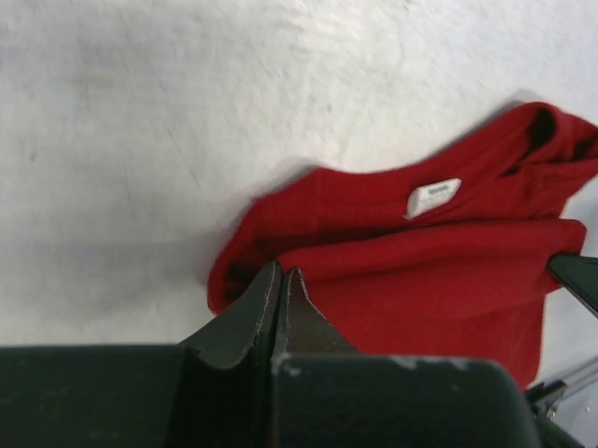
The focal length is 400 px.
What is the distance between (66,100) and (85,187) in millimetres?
27

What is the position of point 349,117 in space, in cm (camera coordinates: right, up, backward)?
(2.1, 4.5, -17.1)

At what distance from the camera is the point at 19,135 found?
113 millimetres

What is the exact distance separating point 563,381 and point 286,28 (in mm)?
587

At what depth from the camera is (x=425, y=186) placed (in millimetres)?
205

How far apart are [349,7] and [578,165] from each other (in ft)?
0.639

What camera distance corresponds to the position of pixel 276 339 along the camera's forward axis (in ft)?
0.269

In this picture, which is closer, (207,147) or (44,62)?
(44,62)

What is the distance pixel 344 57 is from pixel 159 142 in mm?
79

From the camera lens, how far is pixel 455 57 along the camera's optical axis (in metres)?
0.190

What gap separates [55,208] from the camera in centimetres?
12.5

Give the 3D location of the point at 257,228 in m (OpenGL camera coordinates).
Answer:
(-0.017, -0.002, -0.164)

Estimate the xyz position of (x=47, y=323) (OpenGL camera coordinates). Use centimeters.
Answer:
(-8.8, -3.5, -13.7)

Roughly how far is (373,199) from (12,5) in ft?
0.484

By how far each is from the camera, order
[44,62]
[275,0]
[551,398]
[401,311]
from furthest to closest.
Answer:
[551,398], [401,311], [275,0], [44,62]

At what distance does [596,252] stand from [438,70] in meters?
0.323

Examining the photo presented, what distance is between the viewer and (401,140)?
0.193 meters

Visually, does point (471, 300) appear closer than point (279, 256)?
No

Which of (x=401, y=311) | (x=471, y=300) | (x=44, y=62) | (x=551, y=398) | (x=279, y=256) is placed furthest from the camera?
(x=551, y=398)

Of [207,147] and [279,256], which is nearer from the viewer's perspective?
[207,147]

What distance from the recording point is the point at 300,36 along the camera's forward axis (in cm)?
14.5

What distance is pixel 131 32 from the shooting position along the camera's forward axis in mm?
117

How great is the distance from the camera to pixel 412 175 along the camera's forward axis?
0.200 metres
